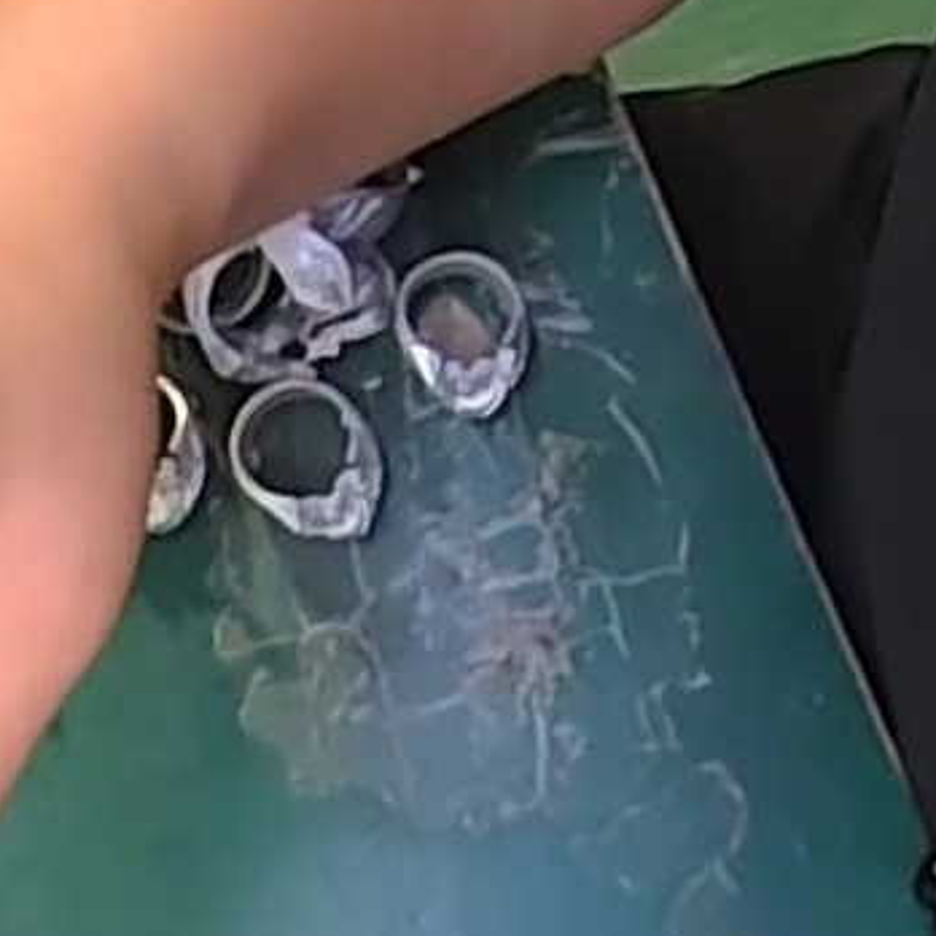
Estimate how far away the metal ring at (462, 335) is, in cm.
33.7
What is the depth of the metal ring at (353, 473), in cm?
33.0
